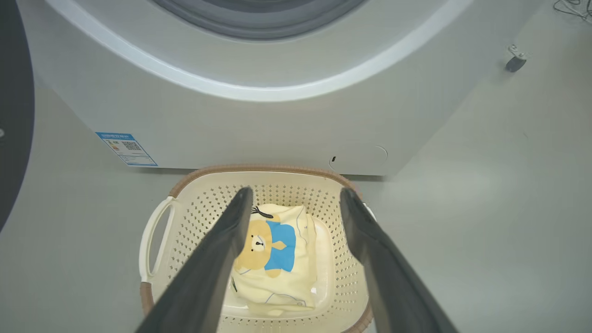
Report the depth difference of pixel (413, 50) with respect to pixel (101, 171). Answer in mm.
About -246 millimeters.

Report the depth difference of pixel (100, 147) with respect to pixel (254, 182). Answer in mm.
About 142 millimeters.

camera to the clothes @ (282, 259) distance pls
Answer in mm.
About 331 millimeters.

